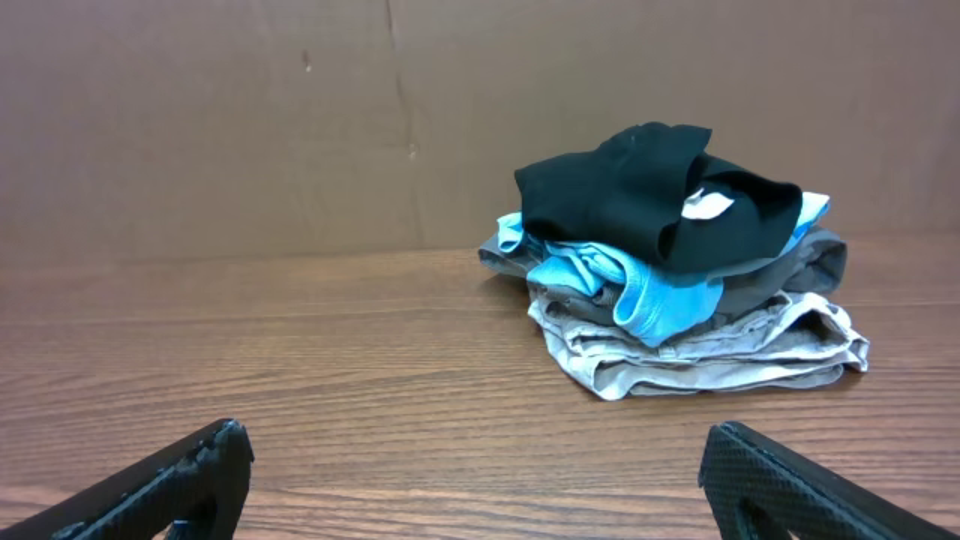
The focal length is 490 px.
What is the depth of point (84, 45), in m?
0.540
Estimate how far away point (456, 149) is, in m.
0.576
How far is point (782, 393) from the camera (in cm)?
35.4
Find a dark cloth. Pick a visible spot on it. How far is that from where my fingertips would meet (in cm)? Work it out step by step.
Where the fingertips would meet: at (474, 446), depth: about 9.5 cm
Dark cloth: at (605, 195), depth: about 37.8 cm
Forward = object depth - fingertip depth = 37.8 - 9.5 = 28.3 cm
Right of the fingertips: about 10.1 cm
Down from the fingertips: about -9.1 cm
Straight-line distance = sqrt(forward^2 + right^2 + down^2) = sqrt(28.3^2 + 10.1^2 + (-9.1)^2) = 31.4 cm
